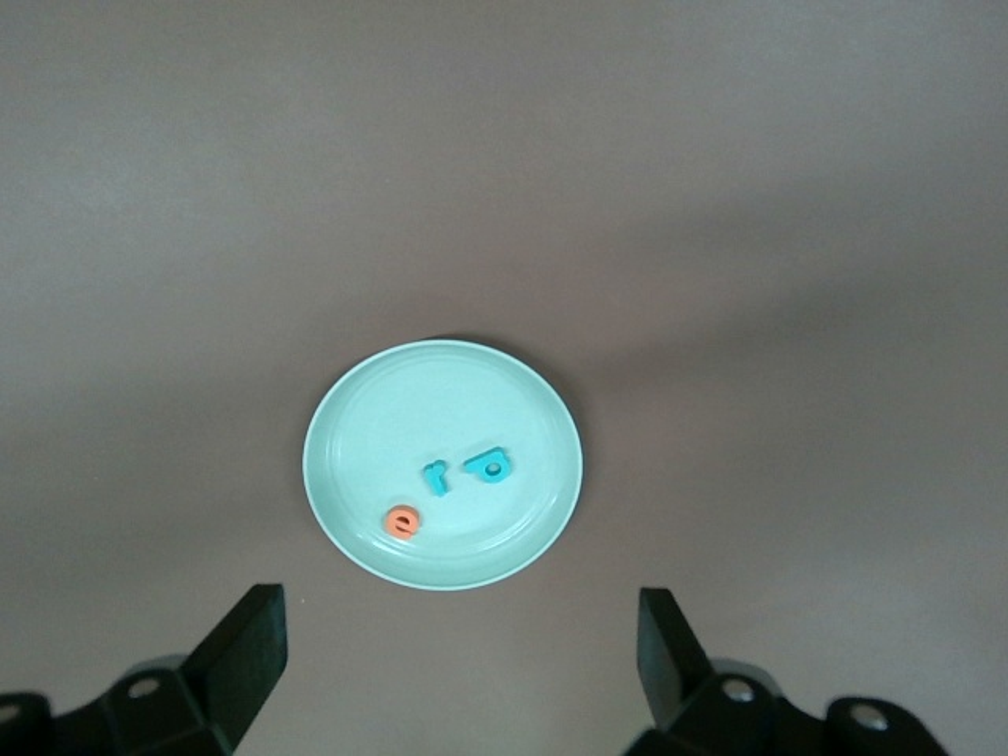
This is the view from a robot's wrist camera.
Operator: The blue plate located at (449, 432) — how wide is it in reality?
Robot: Roughly 19.9 cm
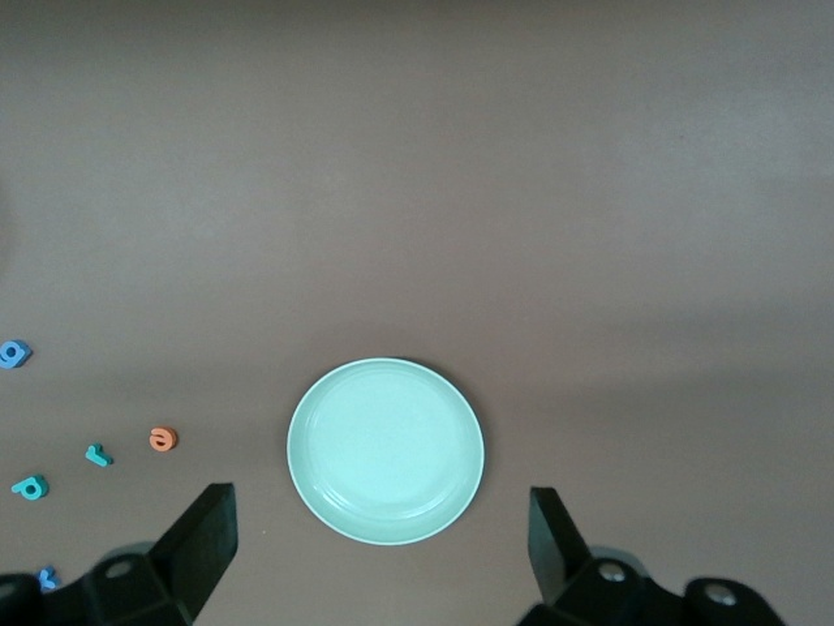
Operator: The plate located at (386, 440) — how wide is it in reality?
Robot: Roughly 19.7 cm
